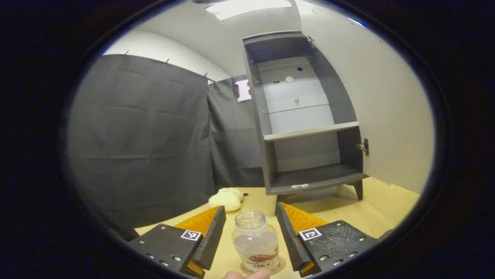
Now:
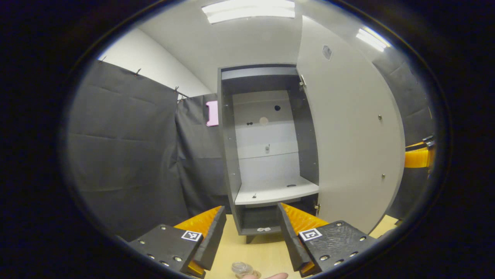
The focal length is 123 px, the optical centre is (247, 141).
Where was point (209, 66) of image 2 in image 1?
[232, 57]
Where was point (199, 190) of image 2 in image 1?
[230, 164]
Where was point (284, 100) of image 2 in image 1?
[305, 63]
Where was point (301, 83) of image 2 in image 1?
[309, 39]
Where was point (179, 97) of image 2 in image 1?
[209, 82]
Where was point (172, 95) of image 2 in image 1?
[202, 80]
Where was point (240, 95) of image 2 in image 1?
[264, 63]
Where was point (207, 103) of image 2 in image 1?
[236, 82]
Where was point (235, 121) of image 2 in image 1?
[262, 81]
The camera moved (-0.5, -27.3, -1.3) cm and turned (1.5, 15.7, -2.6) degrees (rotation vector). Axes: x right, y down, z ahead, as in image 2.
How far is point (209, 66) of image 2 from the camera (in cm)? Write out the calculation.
Match in image 1: (232, 57)
Lens distortion: too large to triangulate
Estimated depth ~ 217.7 cm
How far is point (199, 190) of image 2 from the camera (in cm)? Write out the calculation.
Match in image 1: (230, 164)
Lens distortion: too large to triangulate
Estimated depth ~ 99.9 cm
